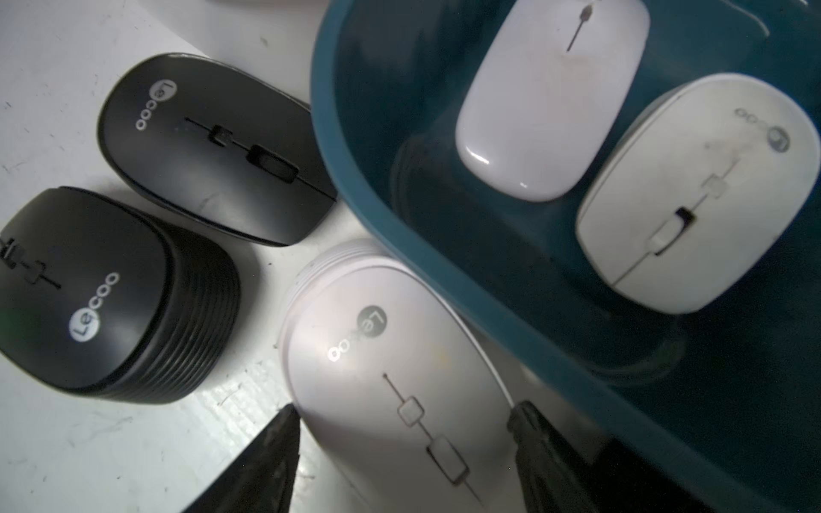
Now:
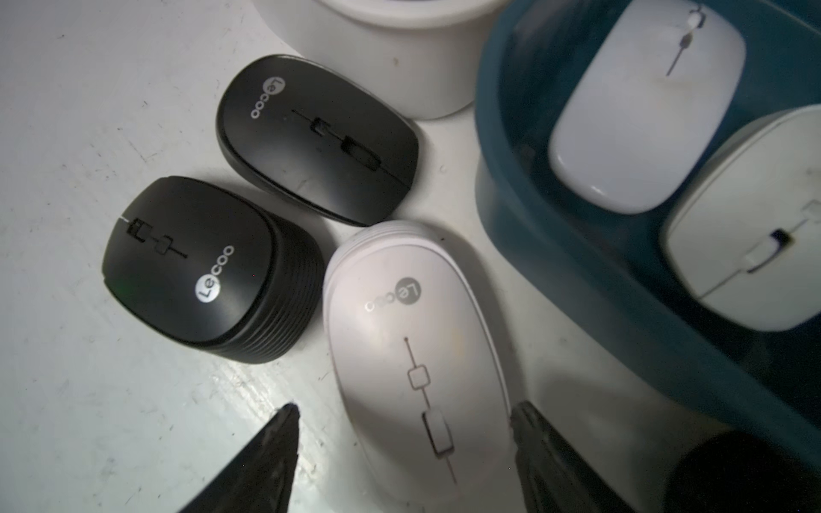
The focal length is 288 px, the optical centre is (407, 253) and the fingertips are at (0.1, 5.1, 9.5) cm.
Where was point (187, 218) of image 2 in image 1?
[62, 241]
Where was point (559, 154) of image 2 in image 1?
[467, 145]
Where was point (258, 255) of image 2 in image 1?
[149, 281]
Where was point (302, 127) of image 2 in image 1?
[199, 137]
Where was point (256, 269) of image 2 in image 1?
[147, 298]
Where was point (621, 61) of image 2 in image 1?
[521, 38]
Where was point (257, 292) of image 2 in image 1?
[145, 324]
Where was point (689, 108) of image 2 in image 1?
[591, 85]
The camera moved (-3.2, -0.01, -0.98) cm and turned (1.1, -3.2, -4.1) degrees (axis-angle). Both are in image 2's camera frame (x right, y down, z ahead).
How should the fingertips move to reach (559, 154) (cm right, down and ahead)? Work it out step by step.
In image 1: (467, 145)
Lens distortion: small
Without the rotation = (467, 145) rotated by (-1.1, 3.2, 4.1) degrees = (491, 155)
Parallax in x = 491 − 559 = -68 px
Pixels from centre = 491 − 407 = 84 px
Depth = (focal length × move right − pixels from centre × move ahead) ÷ parallax = (288 × (-3.2) − 84 × (-0.98)) ÷ (-68) = (-921.6 − (-82.32)) ÷ (-68) = -839.28 ÷ (-68) = 12.3 cm
Right of the camera ≈ 6.5 cm
Down from the camera ≈ -4.0 cm
Offset = (right, down, depth) − fingertips = (6.5, -4.0, 12.3) − (0.1, 5.1, 9.5) = (6.4, -9.1, 2.8) cm
Is that point where the fingertips would close? no
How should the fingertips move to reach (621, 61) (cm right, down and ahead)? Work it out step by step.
In image 1: (521, 38)
Lens distortion: small
Without the rotation = (521, 38) rotated by (-1.1, 3.2, 4.1) degrees = (554, 50)
Parallax in x = 554 − 621 = -67 px
Pixels from centre = 554 − 407 = 147 px
Depth = (focal length × move right − pixels from centre × move ahead) ÷ parallax = (288 × (-3.2) − 147 × (-0.98)) ÷ (-67) = (-921.6 − (-144.06)) ÷ (-67) = -777.54 ÷ (-67) = 11.6 cm
Right of the camera ≈ 8.6 cm
Down from the camera ≈ -7.2 cm
Offset = (right, down, depth) − fingertips = (8.6, -7.2, 11.6) − (0.1, 5.1, 9.5) = (8.5, -12.3, 2.1) cm
Is that point where the fingertips would close? no
